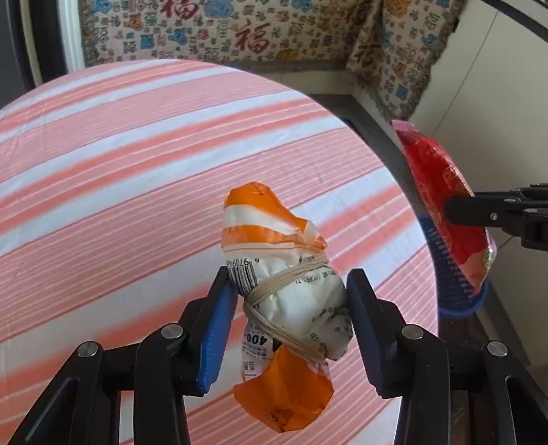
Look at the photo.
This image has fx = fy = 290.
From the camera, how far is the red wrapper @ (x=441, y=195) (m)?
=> 0.120 m
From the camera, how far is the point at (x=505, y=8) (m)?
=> 0.448 m
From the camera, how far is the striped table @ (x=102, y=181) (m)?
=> 0.265 m
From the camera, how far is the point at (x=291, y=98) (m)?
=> 0.417 m
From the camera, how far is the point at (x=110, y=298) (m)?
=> 0.199 m
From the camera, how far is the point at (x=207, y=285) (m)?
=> 0.222 m
